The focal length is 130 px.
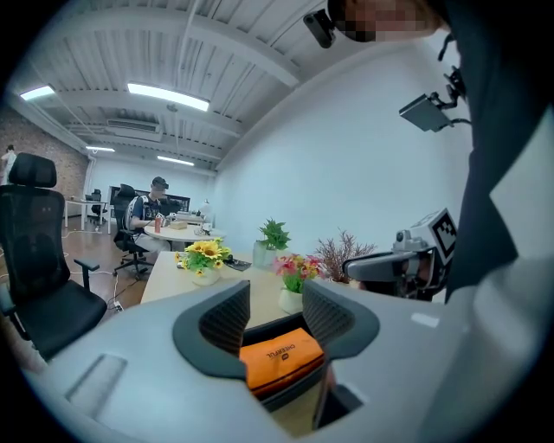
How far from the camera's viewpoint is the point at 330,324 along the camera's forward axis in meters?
0.07

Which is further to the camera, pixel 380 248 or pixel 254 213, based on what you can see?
pixel 254 213

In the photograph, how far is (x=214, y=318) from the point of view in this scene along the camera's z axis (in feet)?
0.21

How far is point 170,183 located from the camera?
4.10 m

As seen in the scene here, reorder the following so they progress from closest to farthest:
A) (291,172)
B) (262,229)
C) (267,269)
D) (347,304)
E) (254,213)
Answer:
(347,304), (267,269), (262,229), (291,172), (254,213)

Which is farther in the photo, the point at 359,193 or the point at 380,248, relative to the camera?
the point at 359,193

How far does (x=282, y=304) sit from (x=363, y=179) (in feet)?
3.19

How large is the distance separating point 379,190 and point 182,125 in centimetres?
438.3

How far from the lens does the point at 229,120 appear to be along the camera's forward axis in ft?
8.12

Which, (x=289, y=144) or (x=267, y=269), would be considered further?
(x=289, y=144)

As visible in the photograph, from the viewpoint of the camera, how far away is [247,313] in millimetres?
98

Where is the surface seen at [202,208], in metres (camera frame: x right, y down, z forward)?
(-0.814, -0.113, 1.326)

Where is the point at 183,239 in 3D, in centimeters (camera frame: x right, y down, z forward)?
(-85.0, 18.5, 104.1)

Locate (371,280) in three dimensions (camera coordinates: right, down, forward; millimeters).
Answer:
(121, 79, 136)

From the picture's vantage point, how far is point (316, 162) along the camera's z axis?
120.3 centimetres

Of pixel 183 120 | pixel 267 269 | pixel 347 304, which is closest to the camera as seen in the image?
pixel 347 304

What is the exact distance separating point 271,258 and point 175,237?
3.032 feet

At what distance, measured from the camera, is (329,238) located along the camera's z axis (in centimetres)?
106.3

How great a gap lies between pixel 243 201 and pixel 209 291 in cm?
251.5

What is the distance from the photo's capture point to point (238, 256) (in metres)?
0.84

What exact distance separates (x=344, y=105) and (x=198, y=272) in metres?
1.66

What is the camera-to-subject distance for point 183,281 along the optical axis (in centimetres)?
42.7

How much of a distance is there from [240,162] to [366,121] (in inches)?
103.43
